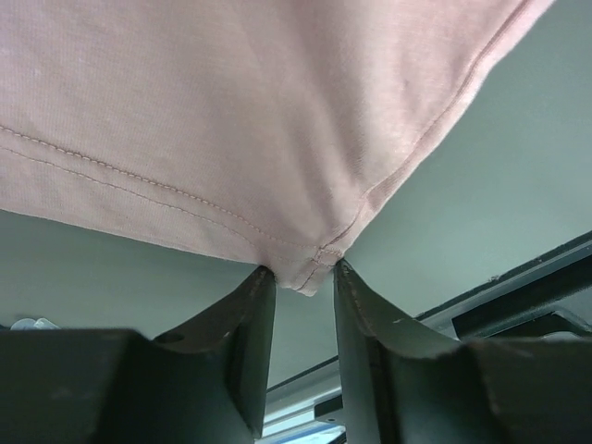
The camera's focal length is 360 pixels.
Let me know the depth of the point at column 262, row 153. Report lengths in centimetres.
10.5 cm

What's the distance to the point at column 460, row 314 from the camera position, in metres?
0.204 m

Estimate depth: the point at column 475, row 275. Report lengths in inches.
6.3 in

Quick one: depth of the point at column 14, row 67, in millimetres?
85 mm

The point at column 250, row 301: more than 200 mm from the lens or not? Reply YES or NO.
NO

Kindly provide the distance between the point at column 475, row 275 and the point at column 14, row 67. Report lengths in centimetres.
17.5 cm

